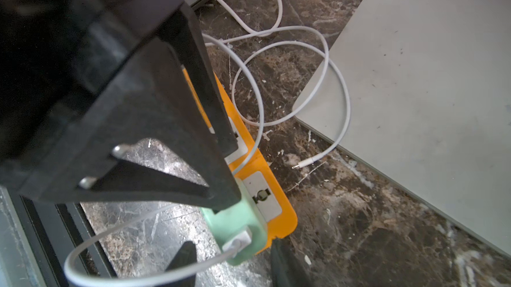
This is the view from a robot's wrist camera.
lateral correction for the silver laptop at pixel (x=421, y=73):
162mm to the right
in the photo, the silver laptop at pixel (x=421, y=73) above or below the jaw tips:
above
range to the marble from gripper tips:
119mm
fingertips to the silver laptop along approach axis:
113mm
